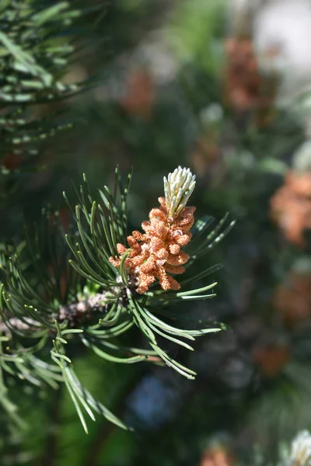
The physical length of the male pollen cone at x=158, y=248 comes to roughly 3.8 cm.
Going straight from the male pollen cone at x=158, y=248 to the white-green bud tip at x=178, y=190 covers 2.5 cm.
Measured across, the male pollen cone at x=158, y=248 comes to 2.4 cm.
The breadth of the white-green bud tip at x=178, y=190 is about 1.1 cm.
